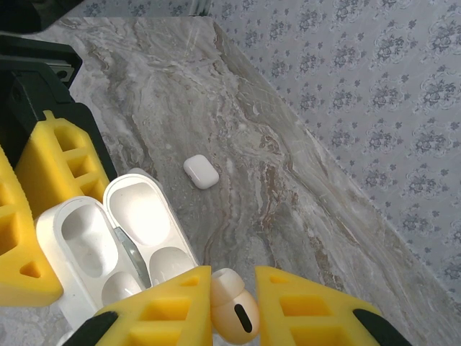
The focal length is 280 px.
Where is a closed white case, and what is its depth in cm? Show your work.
Pixel: (202, 171)
Edge pixels: (190, 157), (211, 185)
Apparent size = √((211 - 190)² + (185 - 157)²) = 35 px
Actual size ≈ 5.9 cm
Depth = focal length × actual size / apparent size = 280 × 5.9 / 35 = 47.2 cm
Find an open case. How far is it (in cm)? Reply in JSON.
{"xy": [86, 241], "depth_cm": 10.1}
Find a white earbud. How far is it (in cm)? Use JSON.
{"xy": [235, 311], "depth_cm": 8.3}
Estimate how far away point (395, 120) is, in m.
0.540
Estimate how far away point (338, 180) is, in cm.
61.1
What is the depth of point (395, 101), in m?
0.531
